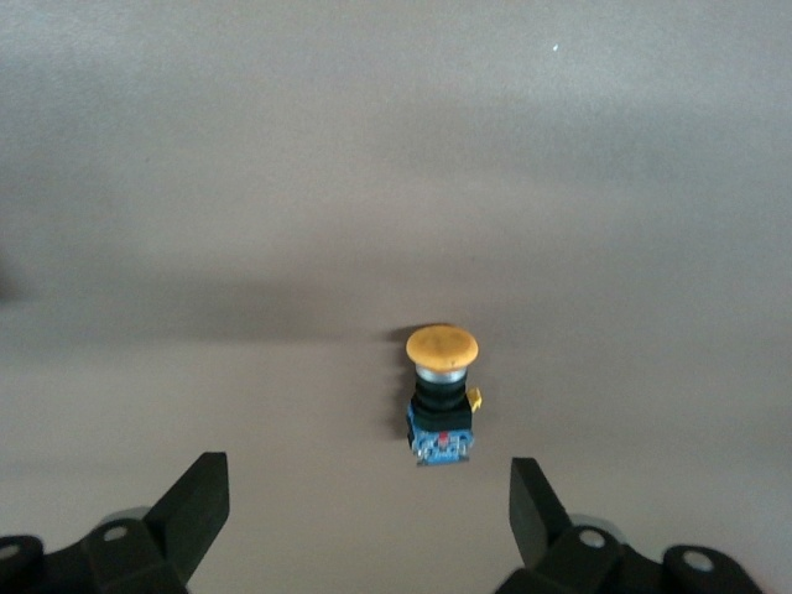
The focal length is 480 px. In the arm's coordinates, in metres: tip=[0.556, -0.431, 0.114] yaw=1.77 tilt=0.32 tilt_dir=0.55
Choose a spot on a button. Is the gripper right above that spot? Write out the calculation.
Button: at (441, 395)
Where the gripper would land: (357, 334)
Gap right in the image ≈ 0.043 m
Gap up in the image ≈ -0.027 m
Image right, in the arm's axes = (cos(yaw), sin(yaw)) = (cos(1.77), sin(1.77)) = (-0.198, 0.980)
Image up, in the arm's axes = (-sin(yaw), cos(yaw)) = (-0.980, -0.198)
Move = gap right * image right + gap up * image up = 0.043 * (-0.198, 0.980) + (-0.027) * (-0.980, -0.198) = (0.018, 0.047) m
Target = tip + move = (0.556, -0.431) + (0.018, 0.047) = (0.574, -0.384) m
Distance to move = sqrt(0.018^2 + 0.047^2) = 0.050 m
Lined up (within 0.02 m)? 0.050 >= 0.02, so no
